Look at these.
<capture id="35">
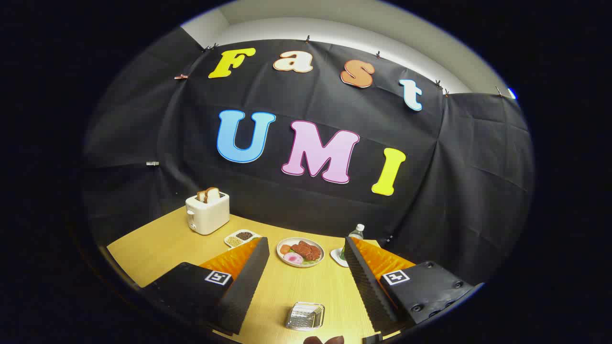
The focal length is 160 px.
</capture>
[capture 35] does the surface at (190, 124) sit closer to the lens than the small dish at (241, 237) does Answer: no
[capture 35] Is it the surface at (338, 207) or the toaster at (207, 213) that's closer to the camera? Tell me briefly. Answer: The toaster at (207, 213) sits closer.
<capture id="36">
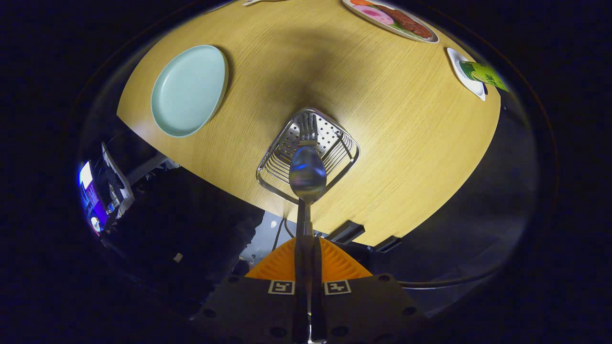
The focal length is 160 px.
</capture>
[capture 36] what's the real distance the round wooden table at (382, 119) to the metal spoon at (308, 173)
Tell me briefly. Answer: It's about 15.4 cm.
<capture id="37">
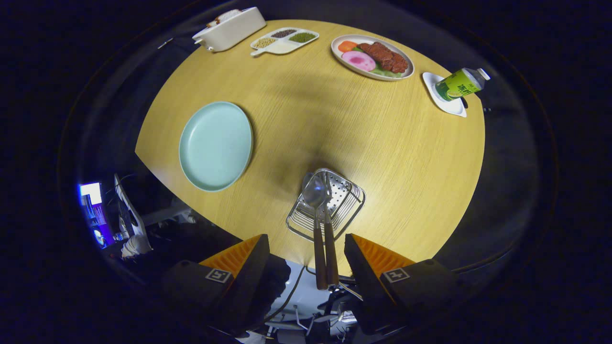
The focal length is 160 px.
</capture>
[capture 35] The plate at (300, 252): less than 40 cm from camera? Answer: no
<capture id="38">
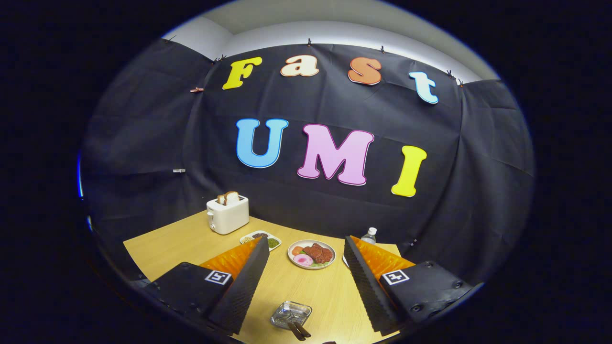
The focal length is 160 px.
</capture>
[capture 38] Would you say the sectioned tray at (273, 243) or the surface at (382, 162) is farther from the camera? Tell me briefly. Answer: The surface at (382, 162) sits farther back.
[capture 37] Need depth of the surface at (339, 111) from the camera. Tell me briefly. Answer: Approximately 26.8 cm.
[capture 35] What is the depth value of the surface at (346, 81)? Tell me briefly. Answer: 71.5 cm from the camera.
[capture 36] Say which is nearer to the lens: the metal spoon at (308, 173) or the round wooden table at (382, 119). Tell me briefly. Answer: The metal spoon is closest.
